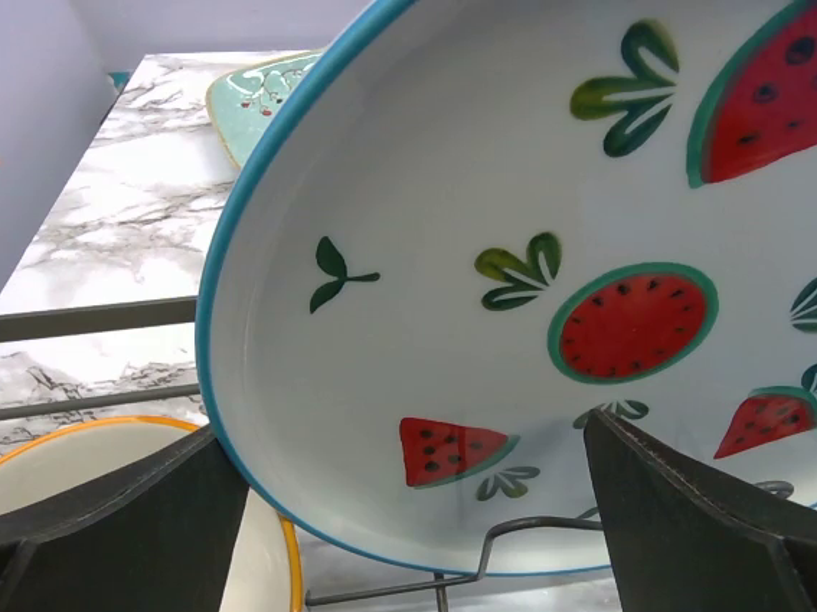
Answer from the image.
Could you tell me how far to the left or right the orange-rimmed bowl located at (255, 588) is from the fingers? (Unit: inches) Answer in a sentence.
Answer:
Taken left-right from the claw, the orange-rimmed bowl located at (255, 588) is located 1.7 inches left.
Relative to where the hand is now, is the watermelon plate located at (564, 275) left or right? Answer in a sentence.
Answer:
To center on the watermelon plate located at (564, 275), the arm must translate right.
What distance along the pointing axis separates the jaws from the watermelon plate located at (564, 275)? (Unit: inches) Answer in a sentence.
Answer:
The forward distance from the fingertips along the gripper's pointing direction to the watermelon plate located at (564, 275) is 0.5 inches.
